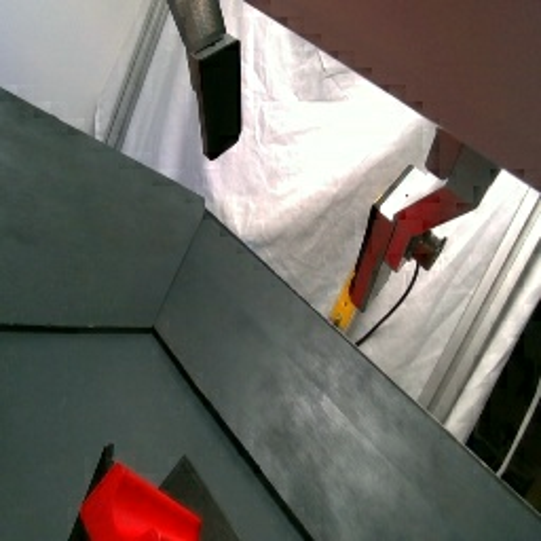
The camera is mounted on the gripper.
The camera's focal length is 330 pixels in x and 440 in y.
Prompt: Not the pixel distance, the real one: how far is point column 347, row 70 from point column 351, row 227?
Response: 258 mm.

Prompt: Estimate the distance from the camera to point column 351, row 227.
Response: 614 mm.

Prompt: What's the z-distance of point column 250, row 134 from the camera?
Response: 740 mm.

